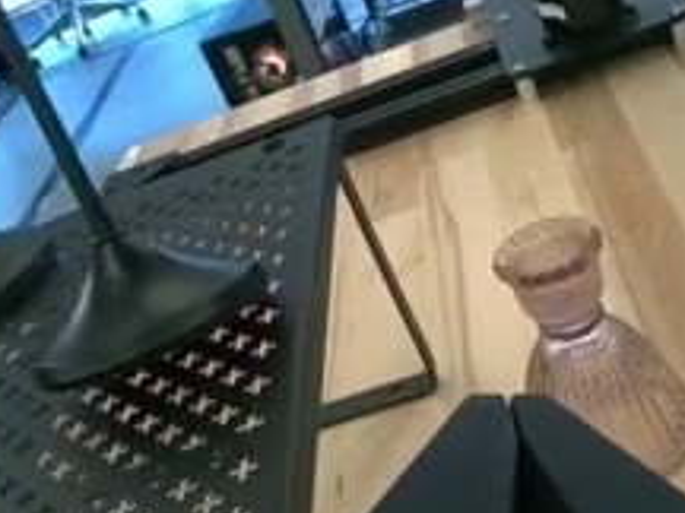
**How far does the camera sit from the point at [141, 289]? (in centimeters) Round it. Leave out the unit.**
33

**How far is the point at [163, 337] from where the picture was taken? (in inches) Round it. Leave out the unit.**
12

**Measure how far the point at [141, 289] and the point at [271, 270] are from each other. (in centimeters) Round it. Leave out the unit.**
4

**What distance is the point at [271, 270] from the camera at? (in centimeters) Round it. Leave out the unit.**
33

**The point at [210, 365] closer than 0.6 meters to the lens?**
yes

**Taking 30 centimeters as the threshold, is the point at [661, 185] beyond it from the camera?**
yes

